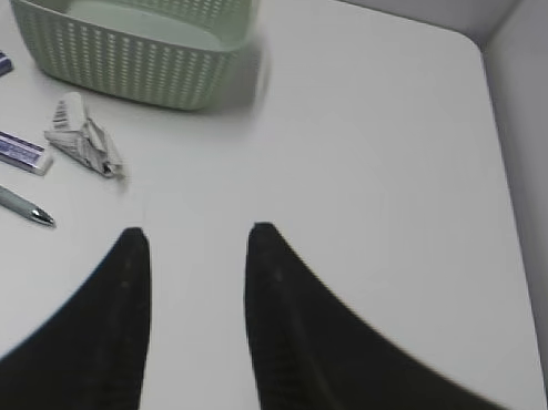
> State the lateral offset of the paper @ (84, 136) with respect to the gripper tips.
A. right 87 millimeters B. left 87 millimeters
B
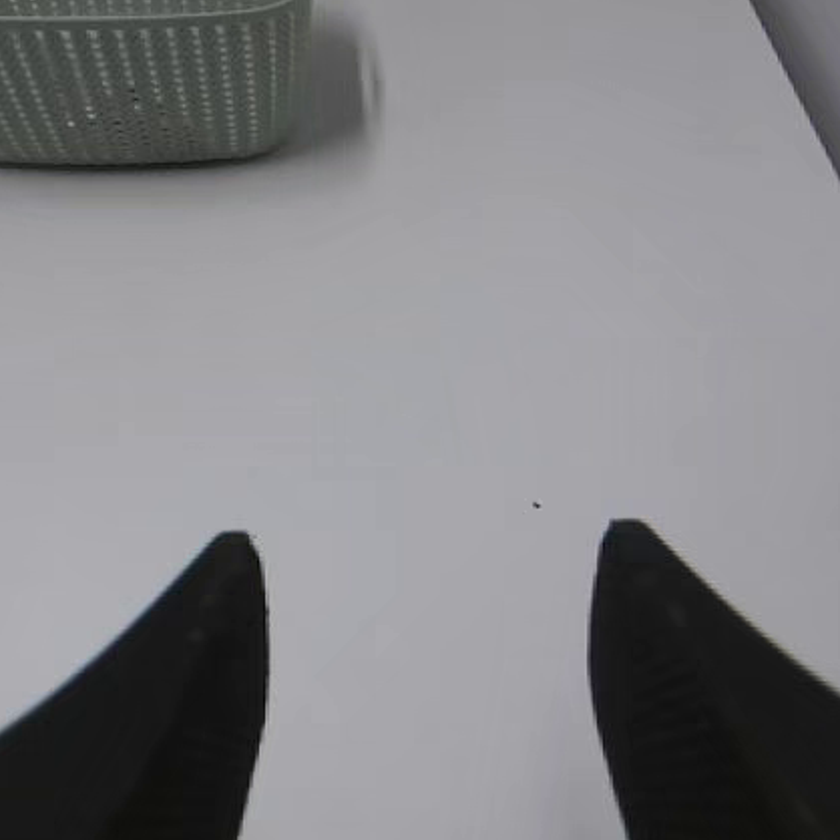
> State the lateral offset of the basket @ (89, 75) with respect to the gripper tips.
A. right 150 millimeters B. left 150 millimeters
B
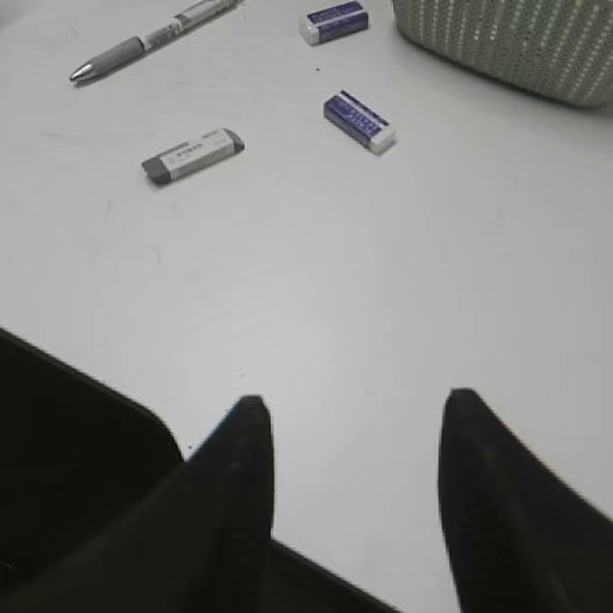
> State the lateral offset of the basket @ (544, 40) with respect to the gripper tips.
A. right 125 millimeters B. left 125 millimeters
A
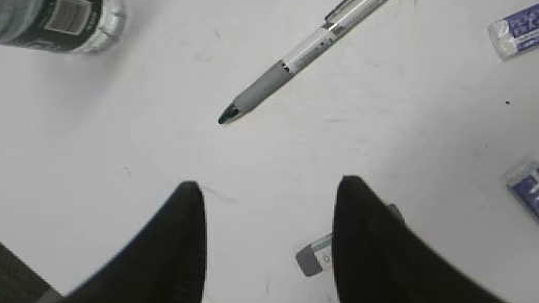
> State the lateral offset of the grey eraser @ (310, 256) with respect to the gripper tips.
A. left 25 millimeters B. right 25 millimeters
B
